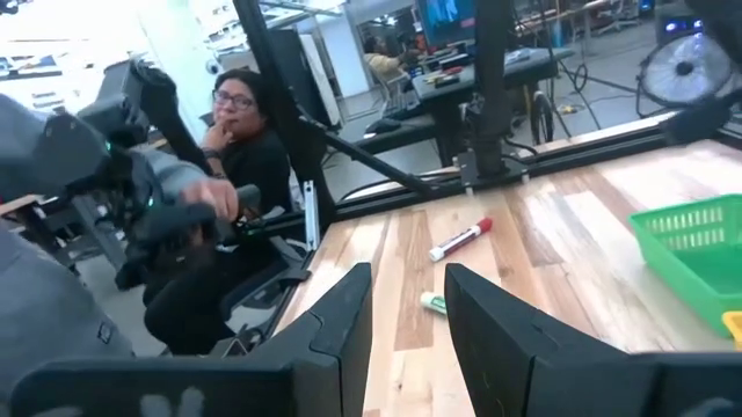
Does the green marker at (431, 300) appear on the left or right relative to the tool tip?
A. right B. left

A.

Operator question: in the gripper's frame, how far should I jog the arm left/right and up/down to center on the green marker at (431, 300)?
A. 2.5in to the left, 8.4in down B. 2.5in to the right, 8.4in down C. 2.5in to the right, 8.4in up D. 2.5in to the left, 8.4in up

B.

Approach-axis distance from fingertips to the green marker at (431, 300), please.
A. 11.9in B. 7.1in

A.

